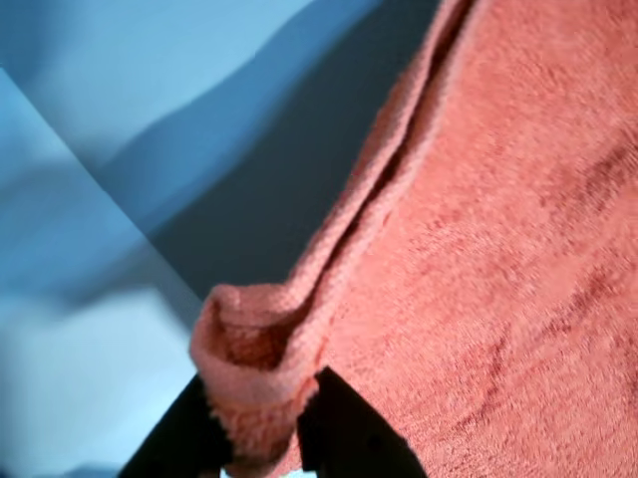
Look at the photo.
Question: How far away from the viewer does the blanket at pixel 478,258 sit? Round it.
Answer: 15 cm

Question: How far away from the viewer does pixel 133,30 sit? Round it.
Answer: 12 cm

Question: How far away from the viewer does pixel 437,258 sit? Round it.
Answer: 15 cm

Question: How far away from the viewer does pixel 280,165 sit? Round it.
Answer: 14 cm

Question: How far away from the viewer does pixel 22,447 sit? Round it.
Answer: 17 cm

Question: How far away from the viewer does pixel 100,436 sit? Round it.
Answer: 17 cm

